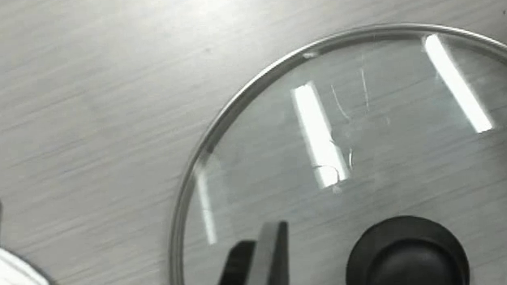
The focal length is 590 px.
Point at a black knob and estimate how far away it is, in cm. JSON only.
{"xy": [406, 264], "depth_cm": 26.6}
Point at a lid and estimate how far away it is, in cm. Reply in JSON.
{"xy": [410, 142], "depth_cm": 31.5}
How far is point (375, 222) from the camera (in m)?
0.32
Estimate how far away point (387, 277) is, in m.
0.27
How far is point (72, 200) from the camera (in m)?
0.32
